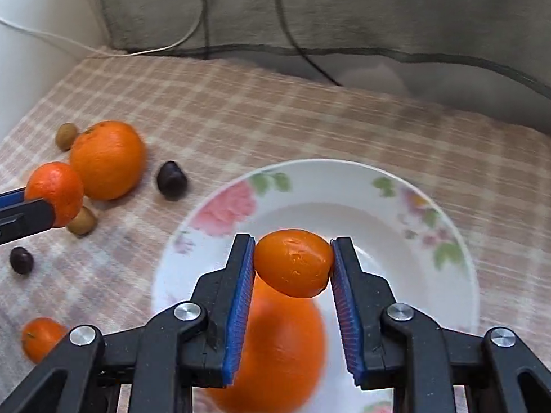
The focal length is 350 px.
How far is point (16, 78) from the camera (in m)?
0.37
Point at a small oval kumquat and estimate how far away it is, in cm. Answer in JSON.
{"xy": [294, 262], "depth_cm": 10.8}
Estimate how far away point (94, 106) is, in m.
0.38
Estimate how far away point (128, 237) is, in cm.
24.7
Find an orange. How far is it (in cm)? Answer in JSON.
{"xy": [273, 360], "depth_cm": 12.1}
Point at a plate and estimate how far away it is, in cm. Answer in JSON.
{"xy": [405, 220], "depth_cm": 19.8}
